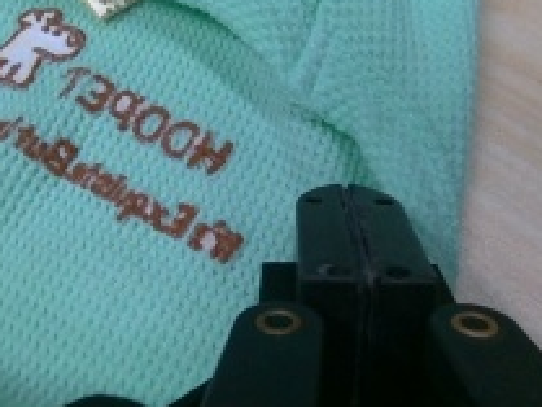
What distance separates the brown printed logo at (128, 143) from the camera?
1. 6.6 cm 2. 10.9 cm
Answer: 2. 10.9 cm
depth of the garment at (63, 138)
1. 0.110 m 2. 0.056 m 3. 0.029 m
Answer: 1. 0.110 m
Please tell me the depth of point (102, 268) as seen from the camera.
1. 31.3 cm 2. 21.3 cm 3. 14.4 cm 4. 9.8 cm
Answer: 4. 9.8 cm
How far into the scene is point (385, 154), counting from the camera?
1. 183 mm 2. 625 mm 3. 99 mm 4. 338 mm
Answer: 3. 99 mm
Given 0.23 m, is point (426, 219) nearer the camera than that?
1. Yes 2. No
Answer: 1. Yes
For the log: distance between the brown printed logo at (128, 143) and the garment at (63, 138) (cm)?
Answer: 1.3 cm
